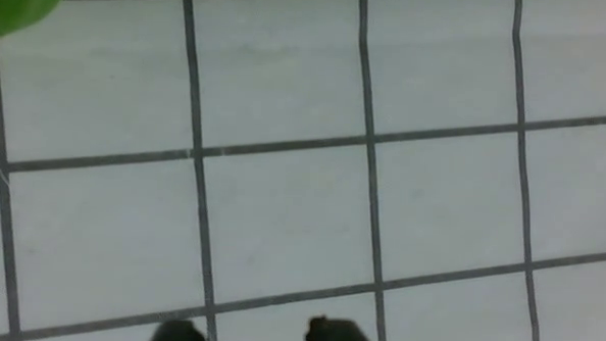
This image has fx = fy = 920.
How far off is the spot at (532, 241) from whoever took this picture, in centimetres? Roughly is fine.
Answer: 27 centimetres
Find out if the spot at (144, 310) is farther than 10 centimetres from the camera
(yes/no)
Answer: yes
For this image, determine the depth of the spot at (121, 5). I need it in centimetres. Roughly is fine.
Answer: 22 centimetres
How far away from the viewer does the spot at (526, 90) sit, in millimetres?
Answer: 269 millimetres
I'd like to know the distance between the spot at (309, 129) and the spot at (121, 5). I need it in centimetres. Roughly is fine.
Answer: 6 centimetres
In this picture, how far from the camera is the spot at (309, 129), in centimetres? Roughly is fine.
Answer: 24 centimetres
